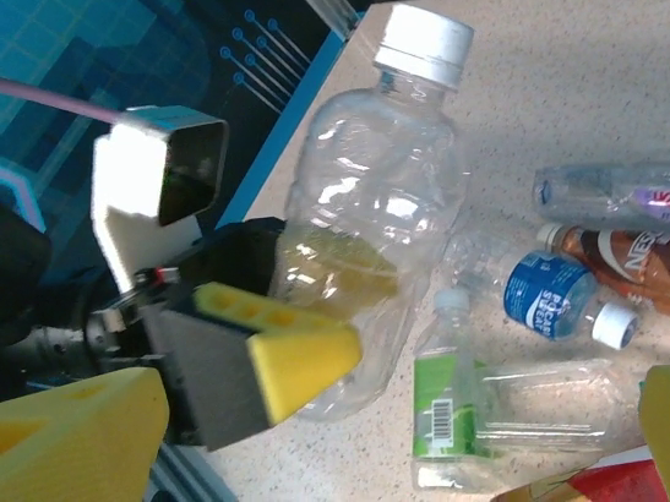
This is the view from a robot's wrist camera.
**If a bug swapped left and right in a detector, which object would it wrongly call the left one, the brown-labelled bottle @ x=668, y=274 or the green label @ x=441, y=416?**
the brown-labelled bottle

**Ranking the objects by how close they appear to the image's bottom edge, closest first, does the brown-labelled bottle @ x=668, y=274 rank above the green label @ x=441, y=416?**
no

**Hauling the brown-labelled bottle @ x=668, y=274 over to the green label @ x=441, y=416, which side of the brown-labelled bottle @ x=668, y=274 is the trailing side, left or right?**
right

